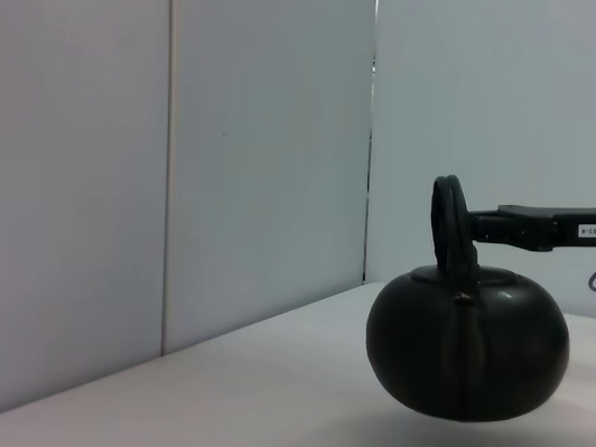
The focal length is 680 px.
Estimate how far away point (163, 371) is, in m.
0.607
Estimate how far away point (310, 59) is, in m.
0.825
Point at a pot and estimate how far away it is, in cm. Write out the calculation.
Pixel: (467, 345)
Endpoints: (379, 379), (512, 273)
Size in pixels = √((512 − 379)² + (379 − 273)²) = 170 px
Physical size ≈ 10.9 cm
Depth = focal length × physical size / size in pixels = 680 × 10.9 / 170 = 43.6 cm
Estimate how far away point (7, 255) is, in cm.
50.2
